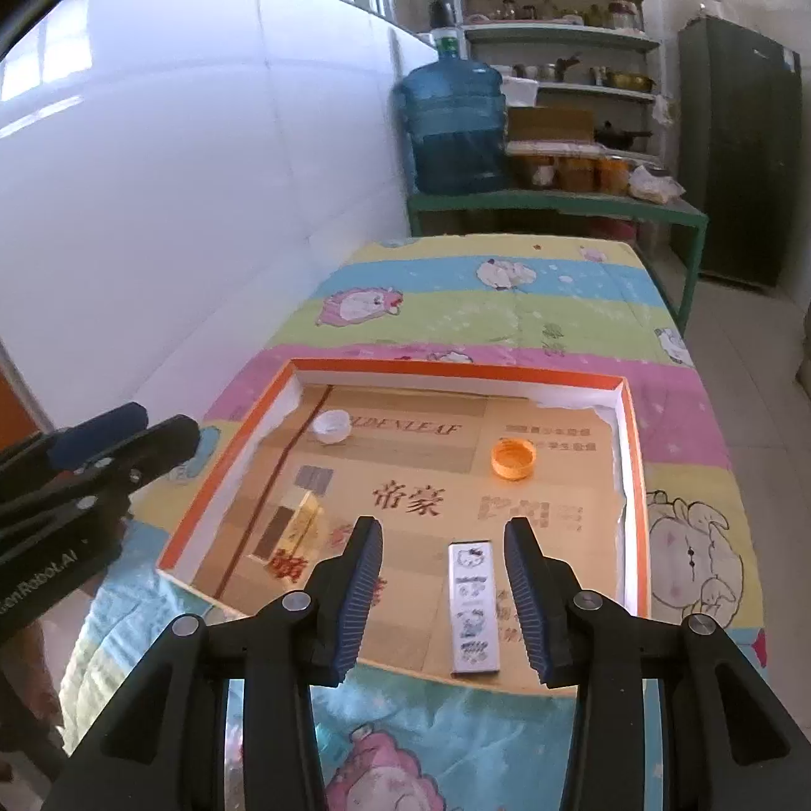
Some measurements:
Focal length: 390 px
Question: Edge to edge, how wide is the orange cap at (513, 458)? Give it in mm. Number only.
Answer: 32

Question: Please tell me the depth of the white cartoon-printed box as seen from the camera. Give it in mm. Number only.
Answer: 191

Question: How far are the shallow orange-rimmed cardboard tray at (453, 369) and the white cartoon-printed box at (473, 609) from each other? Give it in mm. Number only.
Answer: 190

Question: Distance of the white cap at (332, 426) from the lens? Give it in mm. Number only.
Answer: 298

